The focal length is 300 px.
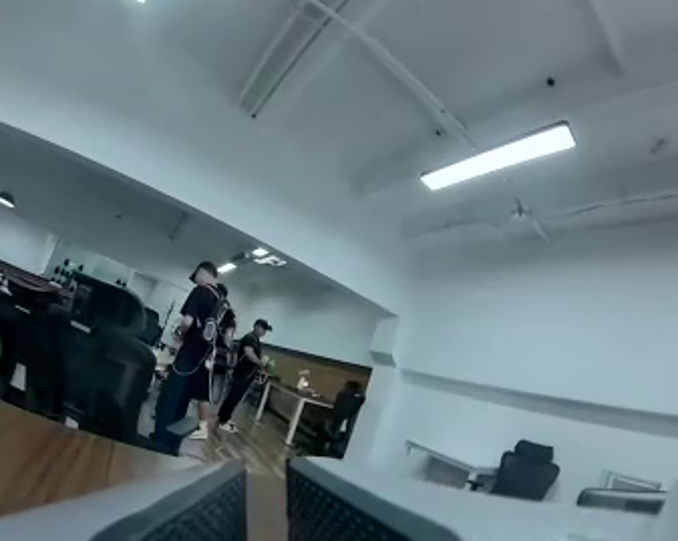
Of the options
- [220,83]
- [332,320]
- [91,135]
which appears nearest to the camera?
[91,135]

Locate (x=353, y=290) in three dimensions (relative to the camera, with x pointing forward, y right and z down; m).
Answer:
(3.360, 0.157, 0.218)

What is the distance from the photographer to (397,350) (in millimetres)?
3588

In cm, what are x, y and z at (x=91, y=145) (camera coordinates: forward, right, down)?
(187.1, -192.7, -110.1)

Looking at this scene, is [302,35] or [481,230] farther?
[481,230]

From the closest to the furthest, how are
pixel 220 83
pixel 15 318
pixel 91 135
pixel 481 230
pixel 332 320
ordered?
pixel 15 318 < pixel 91 135 < pixel 220 83 < pixel 481 230 < pixel 332 320

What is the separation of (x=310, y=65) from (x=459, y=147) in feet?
4.80

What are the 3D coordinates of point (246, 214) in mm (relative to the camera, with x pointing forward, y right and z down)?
(2687, -828, -533)

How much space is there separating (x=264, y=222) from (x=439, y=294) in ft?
7.15

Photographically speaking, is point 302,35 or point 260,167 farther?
point 260,167

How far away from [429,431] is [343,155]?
3.05 m

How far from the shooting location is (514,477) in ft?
6.71

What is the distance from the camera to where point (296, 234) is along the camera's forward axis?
2.99 metres

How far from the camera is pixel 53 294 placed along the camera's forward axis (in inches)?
35.61

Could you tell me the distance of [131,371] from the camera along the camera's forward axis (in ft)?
2.33

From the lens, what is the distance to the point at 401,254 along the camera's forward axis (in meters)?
3.85

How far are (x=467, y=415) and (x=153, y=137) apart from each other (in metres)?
3.88

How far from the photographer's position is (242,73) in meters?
2.44

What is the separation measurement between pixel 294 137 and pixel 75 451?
10.625 feet

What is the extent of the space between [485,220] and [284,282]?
3325 mm

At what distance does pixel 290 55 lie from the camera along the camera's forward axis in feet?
7.16

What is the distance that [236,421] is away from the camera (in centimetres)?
365.3

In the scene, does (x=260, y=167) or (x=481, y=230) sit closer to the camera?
(x=260, y=167)
